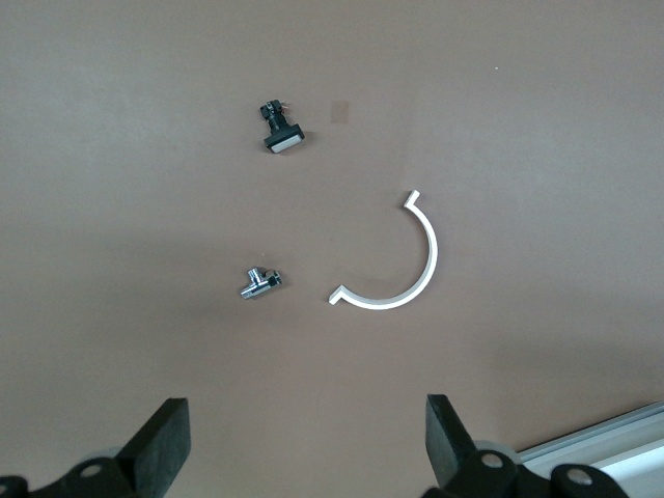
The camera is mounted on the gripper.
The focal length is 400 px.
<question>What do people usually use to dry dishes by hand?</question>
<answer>A dish towel</answer>
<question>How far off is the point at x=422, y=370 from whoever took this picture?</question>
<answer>Roughly 59.6 cm.</answer>
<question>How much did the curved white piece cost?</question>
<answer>The photo can't show what the curved white piece cost.</answer>
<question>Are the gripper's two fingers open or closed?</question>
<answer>Open, spread apart</answer>
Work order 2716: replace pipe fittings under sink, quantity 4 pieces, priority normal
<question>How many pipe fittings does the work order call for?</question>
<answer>The work order calls for 4 pieces.</answer>
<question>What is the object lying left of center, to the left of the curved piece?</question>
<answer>It is a small, shiny metal T-shaped fitting.</answer>
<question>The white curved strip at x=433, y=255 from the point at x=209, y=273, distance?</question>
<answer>Roughly 32.3 cm.</answer>
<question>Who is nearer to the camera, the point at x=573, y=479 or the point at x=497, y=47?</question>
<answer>The point at x=573, y=479.</answer>
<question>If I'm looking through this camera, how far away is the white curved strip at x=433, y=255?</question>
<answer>Roughly 56.0 cm.</answer>
